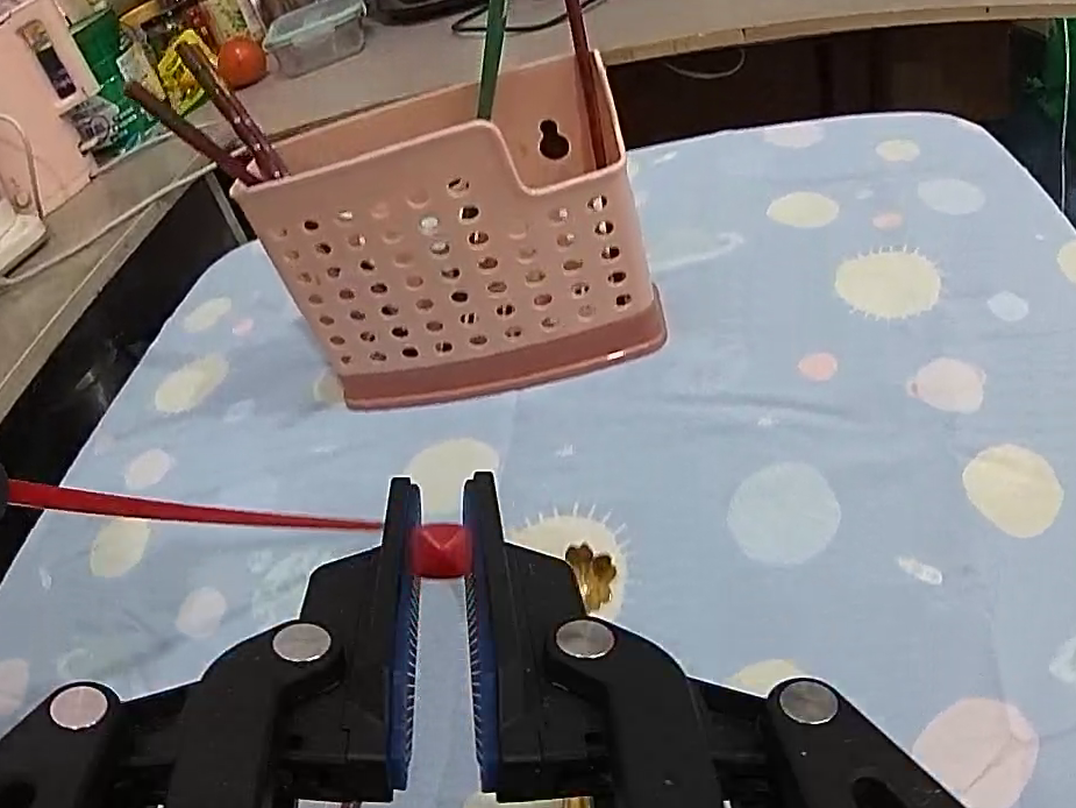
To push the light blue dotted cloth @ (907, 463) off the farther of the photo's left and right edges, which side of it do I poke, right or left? right
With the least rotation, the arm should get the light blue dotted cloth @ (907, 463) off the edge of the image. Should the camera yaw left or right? left
